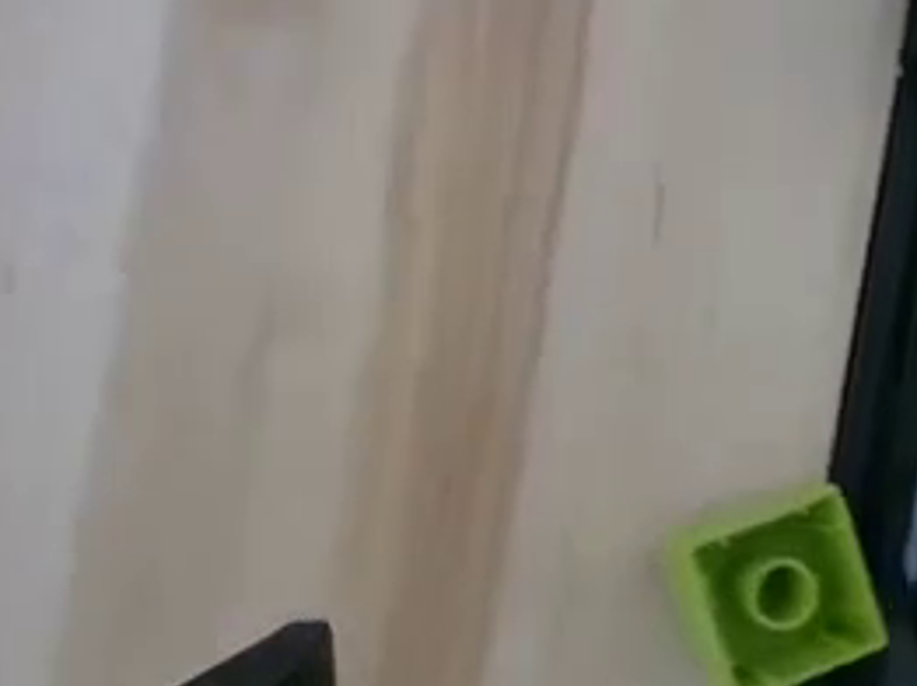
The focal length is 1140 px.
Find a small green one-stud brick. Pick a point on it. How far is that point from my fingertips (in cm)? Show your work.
Where the fingertips would meet: pixel (667, 663), depth ≈ 11.0 cm
Small green one-stud brick: pixel (778, 589), depth ≈ 21.4 cm
Ahead = object depth − fingertip depth = 21.4 − 11.0 = 10.4 cm
Right of the fingertips ≈ 3.1 cm
Down from the fingertips ≈ 0.4 cm
Total distance = √(ahead² + right² + down²) = √(10.4² + 3.1² + 0.4²) = 10.9 cm
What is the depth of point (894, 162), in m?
0.231
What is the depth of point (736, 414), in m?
0.228
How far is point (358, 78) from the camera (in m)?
0.209
